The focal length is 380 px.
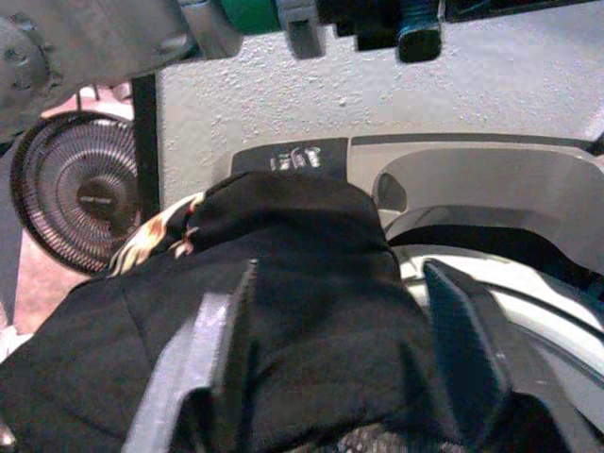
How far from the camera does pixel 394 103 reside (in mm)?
555

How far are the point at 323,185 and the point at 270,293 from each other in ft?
0.385

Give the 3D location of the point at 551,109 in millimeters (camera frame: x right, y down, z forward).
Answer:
(339, -154, 520)

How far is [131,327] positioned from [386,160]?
258 millimetres

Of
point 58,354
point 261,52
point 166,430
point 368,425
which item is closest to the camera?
point 166,430

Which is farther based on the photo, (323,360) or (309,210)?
(309,210)

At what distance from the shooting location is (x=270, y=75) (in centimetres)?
52.0

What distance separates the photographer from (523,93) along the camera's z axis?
524mm

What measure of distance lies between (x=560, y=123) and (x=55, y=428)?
0.624m

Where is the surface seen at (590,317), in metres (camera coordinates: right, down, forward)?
(0.294, 0.098, 0.391)

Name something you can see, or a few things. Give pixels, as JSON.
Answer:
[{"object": "fan", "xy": [72, 194]}]

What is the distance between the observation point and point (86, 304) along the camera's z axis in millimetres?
189

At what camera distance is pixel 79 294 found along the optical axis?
0.663 feet

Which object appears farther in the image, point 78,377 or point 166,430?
point 78,377

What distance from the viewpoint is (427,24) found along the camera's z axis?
0.421 feet

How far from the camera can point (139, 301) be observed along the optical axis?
17.6 cm

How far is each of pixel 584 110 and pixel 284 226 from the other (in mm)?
501

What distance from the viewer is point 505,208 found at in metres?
0.425
